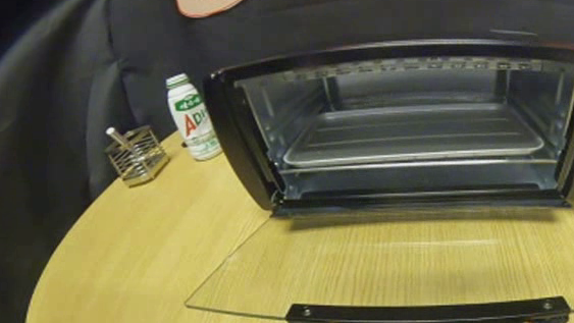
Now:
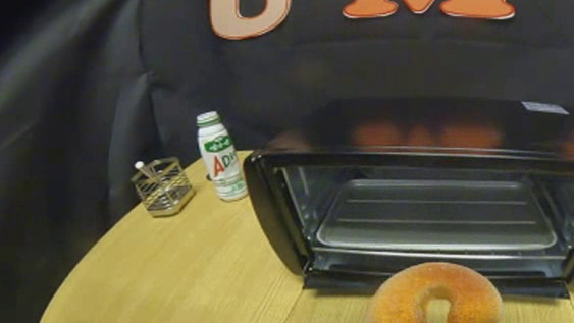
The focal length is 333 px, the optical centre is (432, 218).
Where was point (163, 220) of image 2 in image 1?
[138, 188]
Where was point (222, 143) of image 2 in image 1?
[193, 101]
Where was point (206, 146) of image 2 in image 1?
[176, 106]
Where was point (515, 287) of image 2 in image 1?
[506, 200]
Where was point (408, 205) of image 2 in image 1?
[381, 131]
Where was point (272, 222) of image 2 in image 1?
[237, 150]
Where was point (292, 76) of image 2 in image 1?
[261, 45]
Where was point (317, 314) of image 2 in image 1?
[291, 252]
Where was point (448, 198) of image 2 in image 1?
[423, 123]
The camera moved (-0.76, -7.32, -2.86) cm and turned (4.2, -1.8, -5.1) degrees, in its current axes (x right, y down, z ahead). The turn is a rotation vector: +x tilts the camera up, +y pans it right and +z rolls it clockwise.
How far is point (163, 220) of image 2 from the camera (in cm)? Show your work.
In image 1: (138, 188)
Lens distortion: too large to triangulate
Depth ~ 47.1 cm
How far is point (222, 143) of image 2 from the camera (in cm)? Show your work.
In image 1: (193, 101)
Lens distortion: too large to triangulate
Depth ~ 48.6 cm
